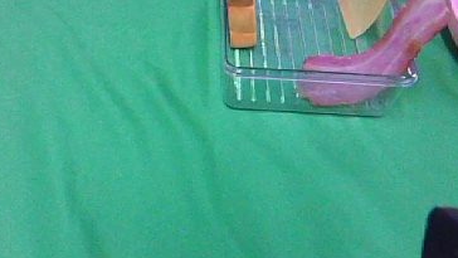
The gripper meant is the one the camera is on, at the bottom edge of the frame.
the bacon at (422, 18) distance (gripper tips): 364mm
